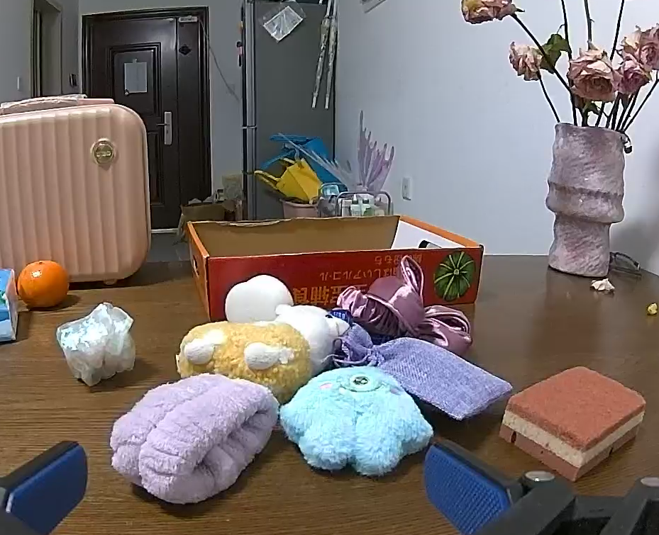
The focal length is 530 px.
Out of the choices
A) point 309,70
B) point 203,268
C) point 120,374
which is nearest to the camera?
point 120,374

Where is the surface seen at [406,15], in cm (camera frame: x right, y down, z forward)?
(34.1, -103.6, 199.5)

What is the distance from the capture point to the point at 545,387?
0.351 m

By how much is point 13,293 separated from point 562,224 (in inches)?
31.22

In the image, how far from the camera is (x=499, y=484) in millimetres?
102

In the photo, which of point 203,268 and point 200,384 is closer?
point 200,384

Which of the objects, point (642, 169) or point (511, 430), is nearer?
point (511, 430)

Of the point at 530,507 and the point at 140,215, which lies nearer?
the point at 530,507

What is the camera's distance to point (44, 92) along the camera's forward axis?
3.494m

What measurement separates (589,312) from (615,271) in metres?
0.284

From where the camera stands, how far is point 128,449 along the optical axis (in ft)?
0.822

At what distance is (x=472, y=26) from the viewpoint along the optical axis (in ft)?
4.936

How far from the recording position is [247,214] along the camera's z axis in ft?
11.117

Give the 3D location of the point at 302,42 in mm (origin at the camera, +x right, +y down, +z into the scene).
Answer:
(-131, -1380, 3048)

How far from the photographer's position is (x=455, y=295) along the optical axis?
618 mm

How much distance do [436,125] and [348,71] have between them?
1226 millimetres

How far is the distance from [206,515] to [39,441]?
139 mm

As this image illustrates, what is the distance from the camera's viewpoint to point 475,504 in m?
0.109

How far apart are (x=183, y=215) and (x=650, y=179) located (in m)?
3.940

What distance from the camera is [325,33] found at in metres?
3.049

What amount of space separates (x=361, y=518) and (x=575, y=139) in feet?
2.284

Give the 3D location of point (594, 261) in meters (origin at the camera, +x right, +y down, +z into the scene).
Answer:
(0.430, -0.017, 0.784)

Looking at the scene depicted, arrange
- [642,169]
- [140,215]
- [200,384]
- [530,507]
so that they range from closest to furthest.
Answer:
[530,507], [200,384], [140,215], [642,169]
